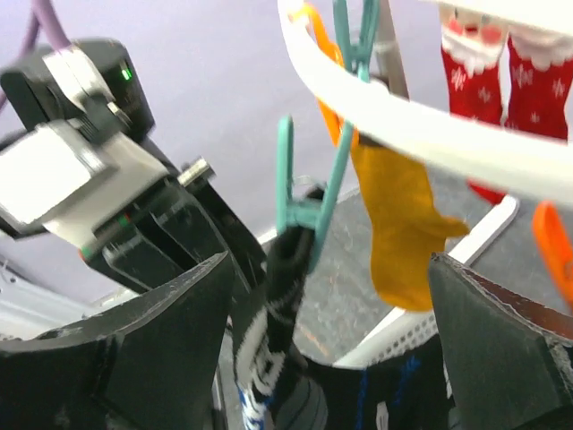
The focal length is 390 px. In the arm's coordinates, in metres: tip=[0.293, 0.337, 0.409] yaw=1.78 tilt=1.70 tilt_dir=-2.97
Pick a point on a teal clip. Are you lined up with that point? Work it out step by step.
Teal clip: pixel (310, 209)
Spot straight below the gripper: (329, 259)
Gap right in the picture ≈ -0.001 m
Gap up in the picture ≈ 0.008 m
Picture right, in the arm's axes = (cos(yaw), sin(yaw)) = (cos(1.78), sin(1.78)) = (-0.208, 0.978)
Picture up, in the arm's axes = (-sin(yaw), cos(yaw)) = (-0.978, -0.208)
Move = gap right × picture right + gap up × picture up = -0.001 × (-0.208, 0.978) + 0.008 × (-0.978, -0.208) = (-0.008, -0.003) m
Goal = tip + move = (0.293, 0.337) + (-0.008, -0.003) = (0.285, 0.334) m
Distance to move = √((-0.008)² + (-0.003)²) = 0.009 m
Lined up (within 0.02 m)? 0.009 < 0.02, so yes
